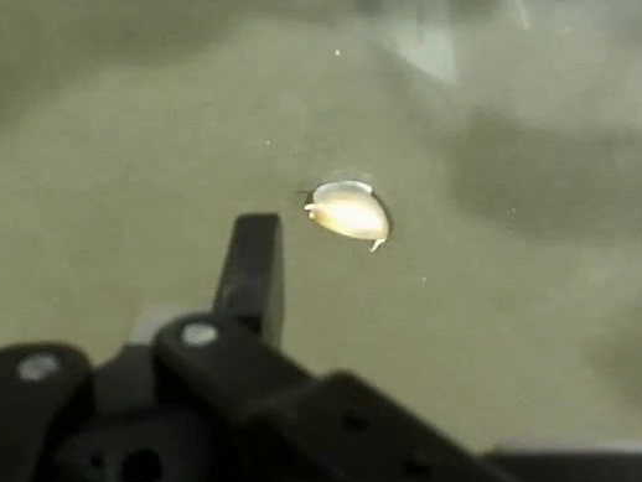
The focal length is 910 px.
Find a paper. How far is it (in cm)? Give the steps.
Location: (353, 213)
Endpoints: (311, 190), (392, 227)
Size in the image = sqrt((392 - 311)**2 + (227 - 190)**2) = 89 px
Physical size ~ 3.3 cm
Distance from the camera = focal length * physical size / size in the image = 910 * 3.3 / 89 = 33.7 cm
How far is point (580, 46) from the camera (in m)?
0.300
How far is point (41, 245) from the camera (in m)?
0.351
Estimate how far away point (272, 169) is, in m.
0.329
